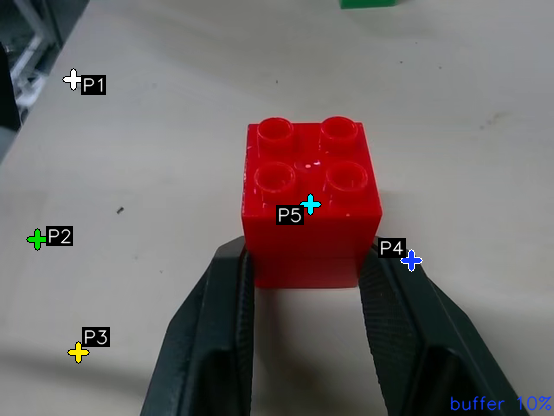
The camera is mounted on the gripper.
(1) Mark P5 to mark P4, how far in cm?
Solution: 2.6 centimeters.
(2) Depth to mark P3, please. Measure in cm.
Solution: 8.9 centimeters.
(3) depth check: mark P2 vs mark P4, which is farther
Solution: Mark P2.
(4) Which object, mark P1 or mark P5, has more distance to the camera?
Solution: Mark P1.
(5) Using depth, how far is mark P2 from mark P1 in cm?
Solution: 8.4 centimeters.
